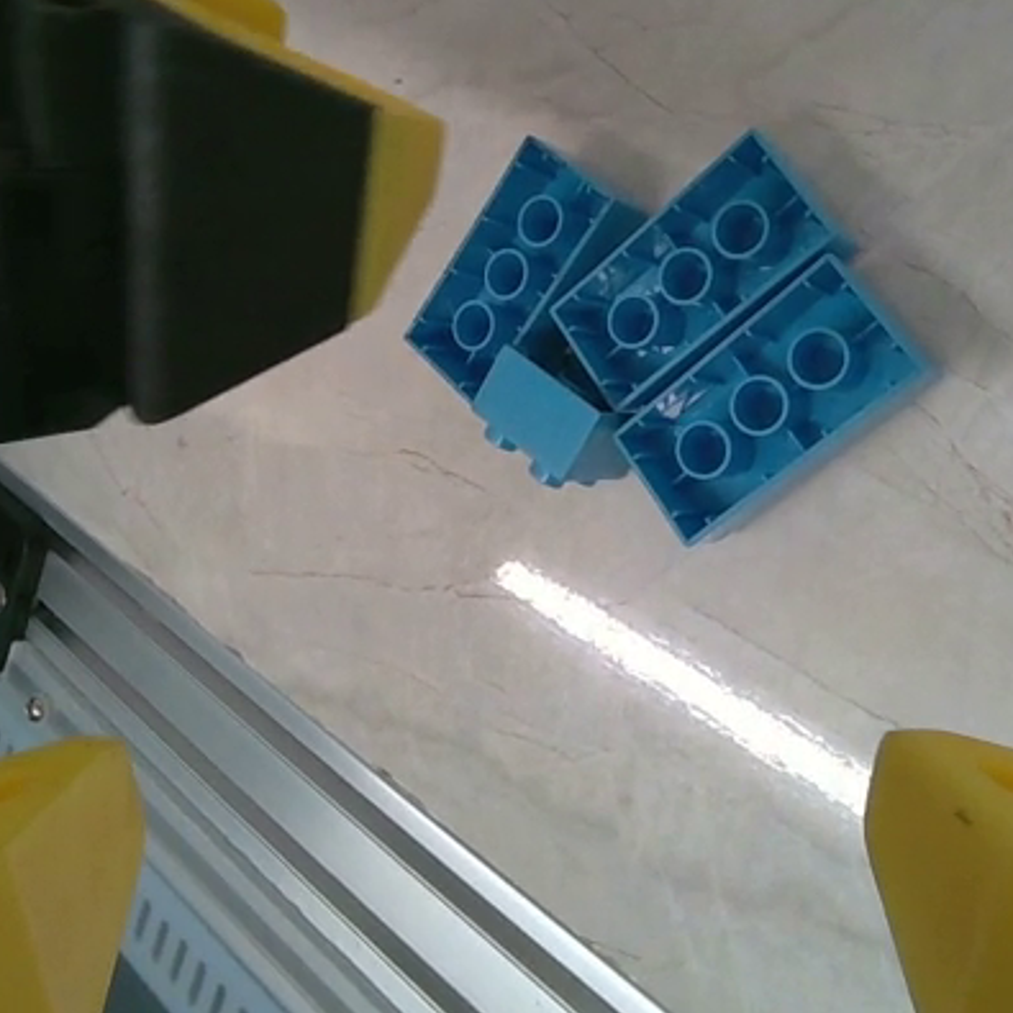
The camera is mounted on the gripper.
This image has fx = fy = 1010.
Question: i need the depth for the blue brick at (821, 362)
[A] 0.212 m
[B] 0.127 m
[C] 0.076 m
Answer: [A] 0.212 m

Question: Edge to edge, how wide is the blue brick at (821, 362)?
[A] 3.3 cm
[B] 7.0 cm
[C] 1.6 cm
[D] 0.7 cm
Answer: [A] 3.3 cm

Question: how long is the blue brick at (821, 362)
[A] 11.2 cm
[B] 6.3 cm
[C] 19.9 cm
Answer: [B] 6.3 cm

